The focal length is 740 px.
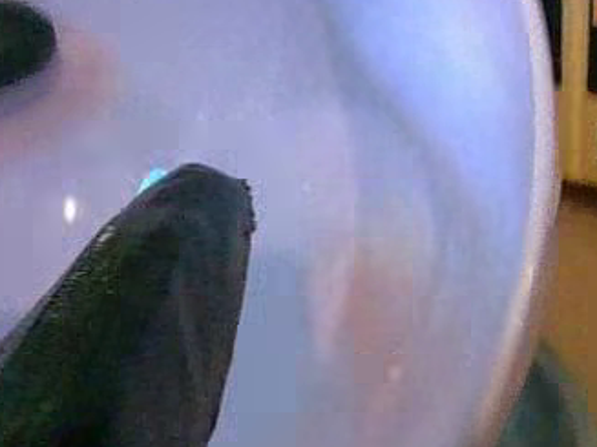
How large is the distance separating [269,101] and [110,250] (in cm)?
9.7

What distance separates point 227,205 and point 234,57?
0.272 feet

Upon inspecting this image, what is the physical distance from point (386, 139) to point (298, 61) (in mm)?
28

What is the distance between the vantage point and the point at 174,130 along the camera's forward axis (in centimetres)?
17.4

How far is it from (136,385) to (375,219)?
93 millimetres

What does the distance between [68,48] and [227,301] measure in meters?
0.10

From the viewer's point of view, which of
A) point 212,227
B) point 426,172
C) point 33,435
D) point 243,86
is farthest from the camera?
point 243,86

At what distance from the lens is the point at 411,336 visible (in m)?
0.14

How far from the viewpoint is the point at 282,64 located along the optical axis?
0.17 m

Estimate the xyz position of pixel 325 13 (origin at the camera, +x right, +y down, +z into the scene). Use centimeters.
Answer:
(0.6, -4.5, 15.5)

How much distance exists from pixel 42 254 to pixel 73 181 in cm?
1.7

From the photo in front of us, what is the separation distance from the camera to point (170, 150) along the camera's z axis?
174 millimetres

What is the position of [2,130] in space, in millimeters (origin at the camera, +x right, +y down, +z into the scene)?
(-63, -21, 168)

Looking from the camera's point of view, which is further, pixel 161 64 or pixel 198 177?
pixel 161 64

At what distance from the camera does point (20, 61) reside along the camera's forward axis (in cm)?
15.6

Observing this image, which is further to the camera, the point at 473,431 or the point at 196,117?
the point at 196,117

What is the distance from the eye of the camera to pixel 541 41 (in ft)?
0.31

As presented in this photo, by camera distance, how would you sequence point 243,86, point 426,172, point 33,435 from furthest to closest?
1. point 243,86
2. point 426,172
3. point 33,435

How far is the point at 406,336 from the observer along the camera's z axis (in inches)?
5.47

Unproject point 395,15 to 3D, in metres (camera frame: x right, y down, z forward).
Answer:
(0.018, -0.040, 0.139)

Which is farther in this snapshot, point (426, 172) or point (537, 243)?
point (426, 172)

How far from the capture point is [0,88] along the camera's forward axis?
16.1 centimetres

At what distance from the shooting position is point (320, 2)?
154 millimetres
